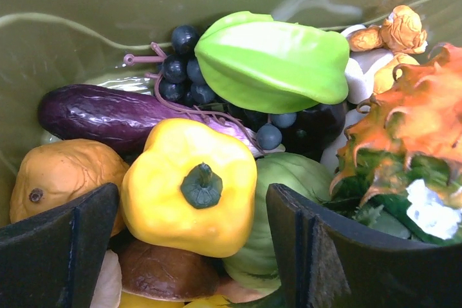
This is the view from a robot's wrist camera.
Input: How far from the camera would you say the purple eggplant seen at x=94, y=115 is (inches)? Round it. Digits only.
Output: 7
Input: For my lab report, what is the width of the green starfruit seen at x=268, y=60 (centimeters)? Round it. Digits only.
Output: 5
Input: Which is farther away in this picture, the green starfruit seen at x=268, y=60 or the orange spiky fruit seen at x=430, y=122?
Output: green starfruit
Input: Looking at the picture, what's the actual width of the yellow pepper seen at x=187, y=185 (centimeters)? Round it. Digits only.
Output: 6
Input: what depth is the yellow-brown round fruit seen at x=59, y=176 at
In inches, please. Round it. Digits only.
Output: 5
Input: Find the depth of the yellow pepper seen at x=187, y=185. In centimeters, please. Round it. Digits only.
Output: 13
